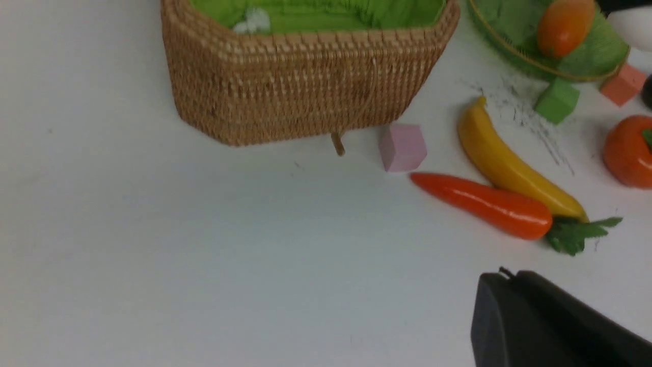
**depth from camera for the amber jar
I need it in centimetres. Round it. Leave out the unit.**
Can't see any amber jar

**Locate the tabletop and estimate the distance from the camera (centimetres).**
<204, 264>, 40 centimetres

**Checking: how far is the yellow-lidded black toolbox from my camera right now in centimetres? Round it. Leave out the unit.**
Not in frame

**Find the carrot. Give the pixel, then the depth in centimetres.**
<484, 204>, 47 centimetres

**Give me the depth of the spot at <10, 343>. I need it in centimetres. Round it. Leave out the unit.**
34

